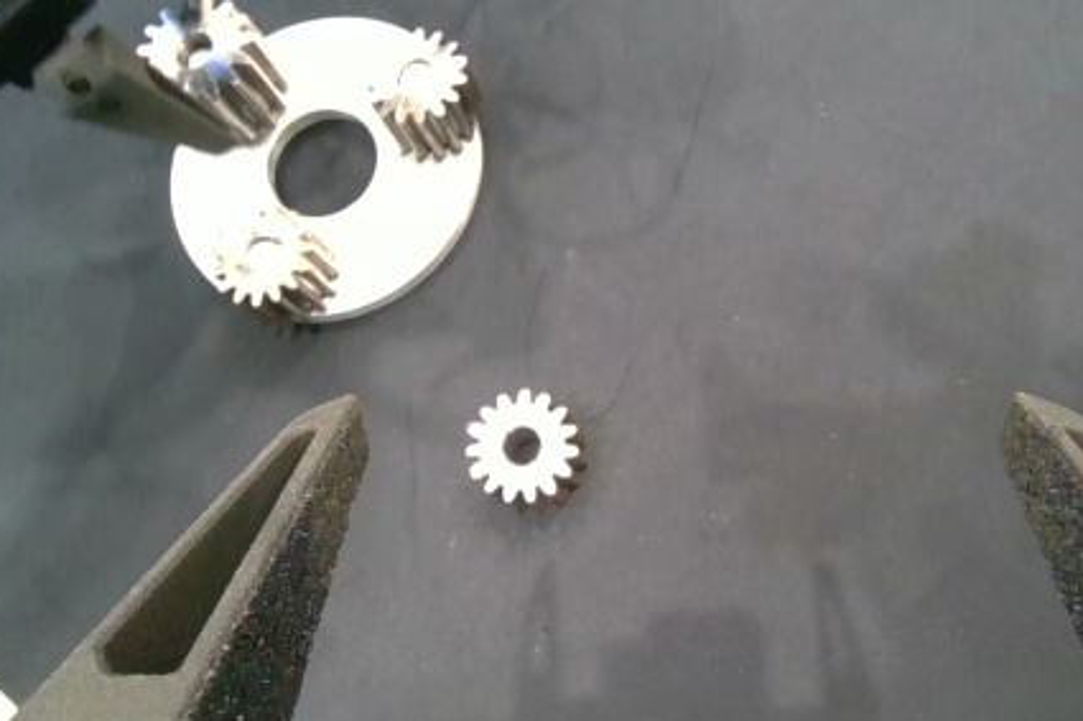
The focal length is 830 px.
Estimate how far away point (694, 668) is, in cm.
30.7
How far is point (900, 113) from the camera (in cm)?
33.4
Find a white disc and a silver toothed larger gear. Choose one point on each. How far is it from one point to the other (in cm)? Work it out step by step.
White disc: at (388, 238), depth: about 34.4 cm
Silver toothed larger gear: at (526, 449), depth: about 31.3 cm
Offset in the image plane: about 10.7 cm
Depth offset = 34.4 - 31.3 = 3.1 cm
Distance = sqrt(offset in the image plane^2 + depth offset^2) = sqrt(10.7^2 + 3.1^2) = 11.1 cm
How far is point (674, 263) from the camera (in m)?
0.334
